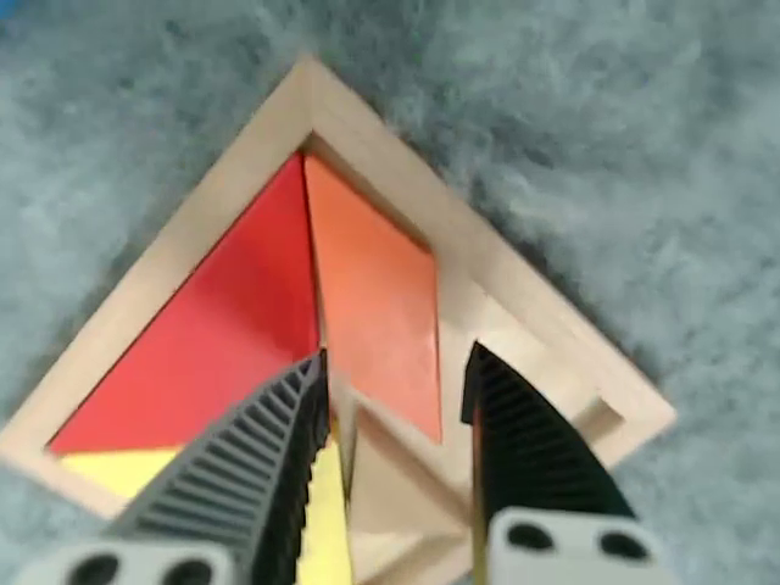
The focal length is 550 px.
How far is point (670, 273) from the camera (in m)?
0.132
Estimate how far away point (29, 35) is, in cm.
10.5
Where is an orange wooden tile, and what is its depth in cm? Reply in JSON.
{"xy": [378, 277], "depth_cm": 12.4}
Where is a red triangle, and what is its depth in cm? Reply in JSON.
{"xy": [239, 322], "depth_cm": 12.6}
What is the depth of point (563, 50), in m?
0.110
